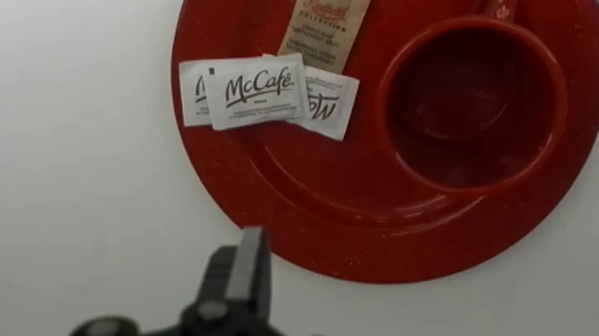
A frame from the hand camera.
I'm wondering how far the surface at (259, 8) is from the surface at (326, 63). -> 5.3 centimetres
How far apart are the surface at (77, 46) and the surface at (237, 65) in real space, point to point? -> 11.3 centimetres
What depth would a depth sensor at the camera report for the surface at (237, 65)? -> 38.9 centimetres
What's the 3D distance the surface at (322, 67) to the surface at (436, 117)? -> 7.9 centimetres
